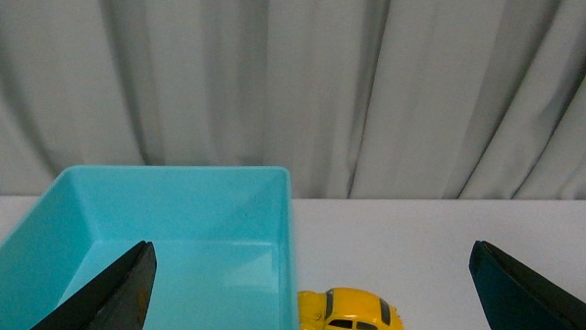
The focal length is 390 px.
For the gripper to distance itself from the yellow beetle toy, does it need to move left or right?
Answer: left
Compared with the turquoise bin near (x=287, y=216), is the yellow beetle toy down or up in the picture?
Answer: down
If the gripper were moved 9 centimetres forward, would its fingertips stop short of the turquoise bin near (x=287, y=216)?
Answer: Yes.
